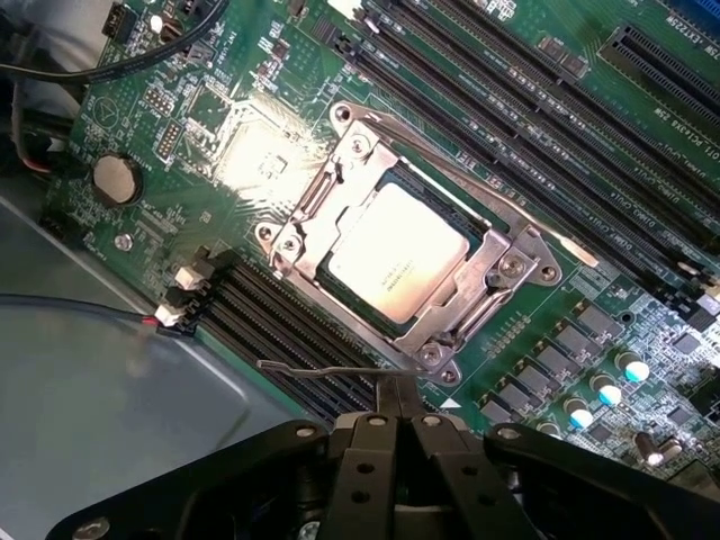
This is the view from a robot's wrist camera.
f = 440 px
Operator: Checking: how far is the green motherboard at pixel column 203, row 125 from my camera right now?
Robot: Close to 17 centimetres.
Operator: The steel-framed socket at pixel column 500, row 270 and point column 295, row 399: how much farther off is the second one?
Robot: About 4 centimetres.
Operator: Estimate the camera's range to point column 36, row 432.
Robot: That's 13 centimetres.
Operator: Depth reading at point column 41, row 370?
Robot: 15 centimetres from the camera.
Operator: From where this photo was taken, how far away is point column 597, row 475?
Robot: Point column 597, row 475 sits about 8 centimetres away.
